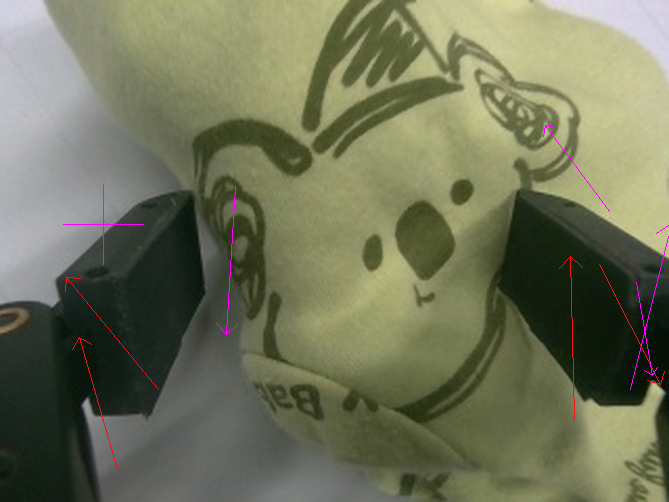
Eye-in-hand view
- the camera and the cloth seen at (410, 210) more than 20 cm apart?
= No.
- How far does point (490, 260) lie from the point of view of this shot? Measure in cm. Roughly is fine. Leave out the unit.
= 8
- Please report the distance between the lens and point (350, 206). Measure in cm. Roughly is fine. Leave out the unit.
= 8
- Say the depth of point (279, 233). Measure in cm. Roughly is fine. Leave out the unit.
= 7
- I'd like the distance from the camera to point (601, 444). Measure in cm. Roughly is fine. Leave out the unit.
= 9
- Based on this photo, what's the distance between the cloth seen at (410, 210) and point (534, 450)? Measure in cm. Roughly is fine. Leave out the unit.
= 5
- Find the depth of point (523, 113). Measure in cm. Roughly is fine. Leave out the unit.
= 8
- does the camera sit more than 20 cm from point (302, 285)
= No.
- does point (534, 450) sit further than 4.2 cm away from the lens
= Yes.
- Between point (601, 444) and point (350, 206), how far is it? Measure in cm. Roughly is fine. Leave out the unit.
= 7
